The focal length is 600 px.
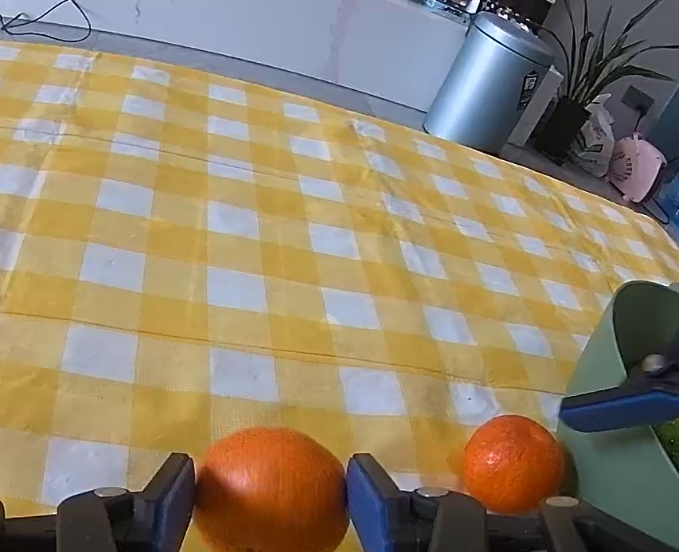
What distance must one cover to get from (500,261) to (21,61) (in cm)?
39.5

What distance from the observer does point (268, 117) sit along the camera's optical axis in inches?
17.89

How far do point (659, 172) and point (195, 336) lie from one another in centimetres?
229.8

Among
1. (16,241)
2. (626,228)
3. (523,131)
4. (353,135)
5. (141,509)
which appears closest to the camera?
(141,509)

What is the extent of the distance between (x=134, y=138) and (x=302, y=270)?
0.14 m

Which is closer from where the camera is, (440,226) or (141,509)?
(141,509)

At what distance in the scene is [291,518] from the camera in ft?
0.44

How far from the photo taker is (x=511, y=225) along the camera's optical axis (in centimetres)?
48.6

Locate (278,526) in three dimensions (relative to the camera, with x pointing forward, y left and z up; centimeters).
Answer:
(13.2, 1.4, -6.0)

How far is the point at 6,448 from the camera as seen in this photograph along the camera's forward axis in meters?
0.18

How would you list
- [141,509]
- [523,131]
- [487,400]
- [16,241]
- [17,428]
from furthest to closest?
[523,131], [487,400], [16,241], [17,428], [141,509]

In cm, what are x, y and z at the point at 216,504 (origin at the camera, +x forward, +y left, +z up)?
(13.6, 3.0, -5.6)

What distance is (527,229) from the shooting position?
49.0 centimetres

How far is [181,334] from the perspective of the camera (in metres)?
0.26

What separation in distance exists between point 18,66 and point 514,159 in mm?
1716

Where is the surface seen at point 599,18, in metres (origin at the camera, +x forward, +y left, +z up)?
(1.973, -1.013, 0.993)

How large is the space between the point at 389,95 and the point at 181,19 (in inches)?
26.42

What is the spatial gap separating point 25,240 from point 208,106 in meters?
0.21

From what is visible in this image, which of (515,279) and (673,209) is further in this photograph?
(673,209)

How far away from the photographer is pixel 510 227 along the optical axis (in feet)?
1.58

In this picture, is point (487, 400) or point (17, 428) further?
point (487, 400)

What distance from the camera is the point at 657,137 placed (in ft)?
7.83

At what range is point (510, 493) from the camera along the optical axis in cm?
23.3
